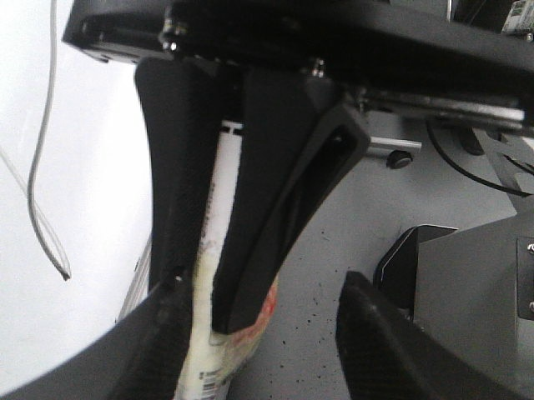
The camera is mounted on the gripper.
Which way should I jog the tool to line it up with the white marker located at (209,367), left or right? left
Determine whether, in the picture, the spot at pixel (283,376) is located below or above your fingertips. below
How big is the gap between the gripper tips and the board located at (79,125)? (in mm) approx. 244 millimetres
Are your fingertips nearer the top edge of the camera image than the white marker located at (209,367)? yes
